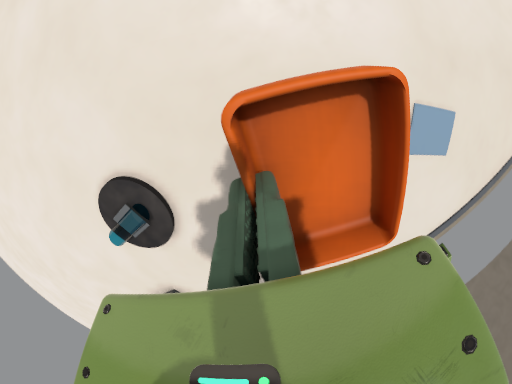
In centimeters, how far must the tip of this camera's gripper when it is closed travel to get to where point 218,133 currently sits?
14.9

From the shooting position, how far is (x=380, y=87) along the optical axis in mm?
99

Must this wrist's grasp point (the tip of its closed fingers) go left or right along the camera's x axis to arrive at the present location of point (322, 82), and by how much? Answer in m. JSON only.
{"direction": "right", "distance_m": 0.030}

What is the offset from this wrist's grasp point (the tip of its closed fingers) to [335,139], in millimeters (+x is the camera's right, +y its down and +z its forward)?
(52, -23, -21)

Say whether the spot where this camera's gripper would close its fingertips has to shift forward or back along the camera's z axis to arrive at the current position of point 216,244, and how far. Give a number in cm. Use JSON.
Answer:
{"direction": "back", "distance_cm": 6.4}

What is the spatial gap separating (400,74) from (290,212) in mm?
119

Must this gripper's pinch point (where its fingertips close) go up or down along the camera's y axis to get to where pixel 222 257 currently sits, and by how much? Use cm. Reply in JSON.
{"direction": "down", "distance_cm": 3.6}

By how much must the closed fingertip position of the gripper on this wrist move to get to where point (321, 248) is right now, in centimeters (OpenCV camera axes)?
(5.3, 5.7, 1.1)

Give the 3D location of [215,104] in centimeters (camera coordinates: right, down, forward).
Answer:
(-5.2, -11.2, 24.7)

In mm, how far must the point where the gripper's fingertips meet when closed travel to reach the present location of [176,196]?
220

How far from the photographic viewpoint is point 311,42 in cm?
20.4

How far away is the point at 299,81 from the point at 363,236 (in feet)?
0.426

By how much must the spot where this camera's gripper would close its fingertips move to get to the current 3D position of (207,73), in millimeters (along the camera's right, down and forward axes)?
(-60, -136, 79)

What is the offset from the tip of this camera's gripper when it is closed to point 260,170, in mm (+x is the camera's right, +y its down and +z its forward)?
(4, -3, -11)

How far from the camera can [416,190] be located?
0.327 meters

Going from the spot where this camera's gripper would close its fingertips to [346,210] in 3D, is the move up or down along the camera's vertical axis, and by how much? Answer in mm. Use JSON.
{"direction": "down", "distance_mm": 26}

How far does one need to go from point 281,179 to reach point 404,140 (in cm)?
8.4

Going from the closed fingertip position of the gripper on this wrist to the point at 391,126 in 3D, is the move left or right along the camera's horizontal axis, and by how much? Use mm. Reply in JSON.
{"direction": "right", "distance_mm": 83}

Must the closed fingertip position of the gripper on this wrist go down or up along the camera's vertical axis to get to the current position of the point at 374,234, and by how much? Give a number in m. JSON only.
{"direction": "down", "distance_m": 0.046}

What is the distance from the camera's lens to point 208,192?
1.048ft
